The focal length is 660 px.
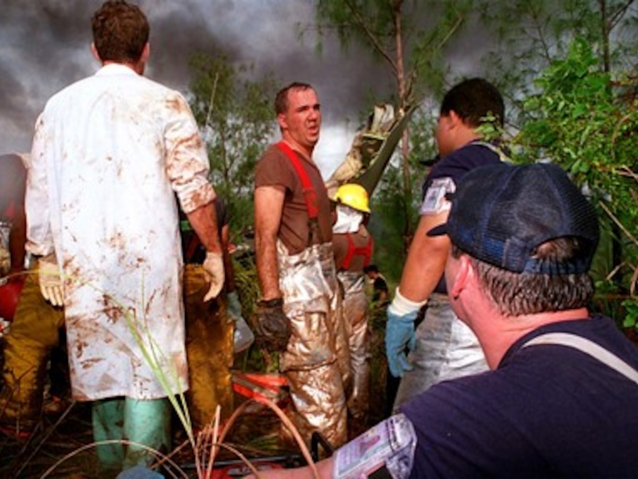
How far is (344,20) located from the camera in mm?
12313

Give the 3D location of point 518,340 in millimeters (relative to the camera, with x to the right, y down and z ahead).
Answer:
(390, 197, 1285)

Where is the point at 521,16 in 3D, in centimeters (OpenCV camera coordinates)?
(327, -361, 1061)

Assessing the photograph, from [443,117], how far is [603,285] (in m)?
1.04

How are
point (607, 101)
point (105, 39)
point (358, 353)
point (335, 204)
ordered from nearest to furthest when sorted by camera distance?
point (607, 101), point (105, 39), point (358, 353), point (335, 204)

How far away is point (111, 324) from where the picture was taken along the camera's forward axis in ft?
8.37

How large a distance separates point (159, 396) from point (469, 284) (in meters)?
1.62

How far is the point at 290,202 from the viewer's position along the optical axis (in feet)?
12.1

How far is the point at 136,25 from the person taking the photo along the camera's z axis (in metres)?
2.69

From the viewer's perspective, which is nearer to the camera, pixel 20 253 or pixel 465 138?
pixel 465 138

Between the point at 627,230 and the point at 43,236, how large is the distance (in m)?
2.25

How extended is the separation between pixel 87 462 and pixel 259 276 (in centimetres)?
123

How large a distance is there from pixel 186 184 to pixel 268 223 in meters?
0.89

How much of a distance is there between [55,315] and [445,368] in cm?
175

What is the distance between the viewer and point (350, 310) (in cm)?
527

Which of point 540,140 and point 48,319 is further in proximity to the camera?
point 48,319

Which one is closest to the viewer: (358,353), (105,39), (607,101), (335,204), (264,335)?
(607,101)

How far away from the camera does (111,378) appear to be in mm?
2561

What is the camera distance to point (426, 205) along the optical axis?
2.59 metres

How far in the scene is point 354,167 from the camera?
10298 mm

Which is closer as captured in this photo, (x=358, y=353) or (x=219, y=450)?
(x=219, y=450)

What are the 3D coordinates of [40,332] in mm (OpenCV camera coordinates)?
(-1270, 423, 2992)

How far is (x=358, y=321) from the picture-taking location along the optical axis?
17.3 ft
